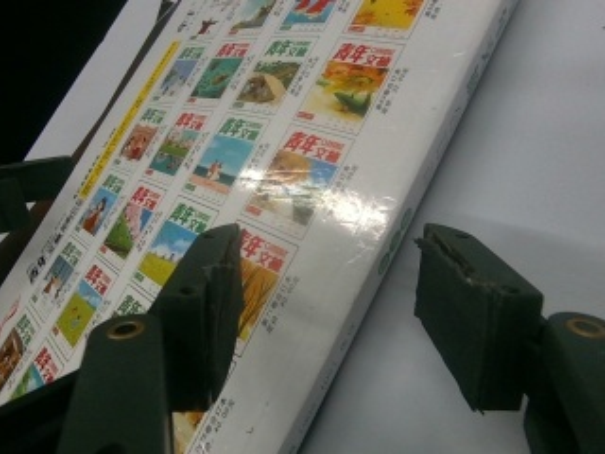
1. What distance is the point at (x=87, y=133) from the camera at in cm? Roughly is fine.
33 cm
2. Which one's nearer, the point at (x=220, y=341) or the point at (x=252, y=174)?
the point at (x=220, y=341)
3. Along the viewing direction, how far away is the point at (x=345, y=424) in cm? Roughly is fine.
12 cm
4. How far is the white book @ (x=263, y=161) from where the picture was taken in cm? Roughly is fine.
14 cm
